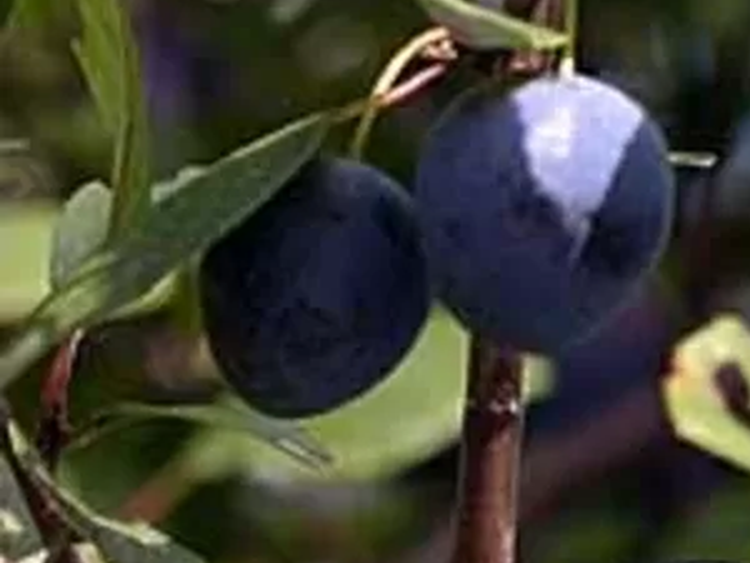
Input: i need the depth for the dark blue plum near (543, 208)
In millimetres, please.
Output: 389 mm.
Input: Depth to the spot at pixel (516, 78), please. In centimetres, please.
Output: 39.7 cm.
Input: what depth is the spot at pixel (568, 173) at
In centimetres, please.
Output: 38.9 cm.
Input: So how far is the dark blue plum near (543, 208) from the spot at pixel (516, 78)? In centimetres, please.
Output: 1.1 cm.
